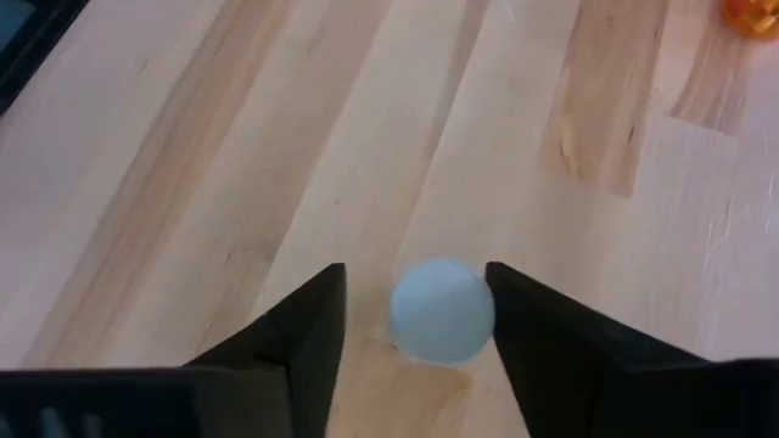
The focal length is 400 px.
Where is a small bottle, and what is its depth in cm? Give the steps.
Position in the image: (443, 309)
Endpoints: (442, 258), (442, 364)
Size in the image = 364 - 258 = 106 px
True size ≈ 2.5 cm
Distance = focal length · true size / size in the image = 400 · 2.5 / 106 = 9.4 cm
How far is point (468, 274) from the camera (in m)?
0.098
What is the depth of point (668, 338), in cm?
15.3
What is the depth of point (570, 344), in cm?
6.7
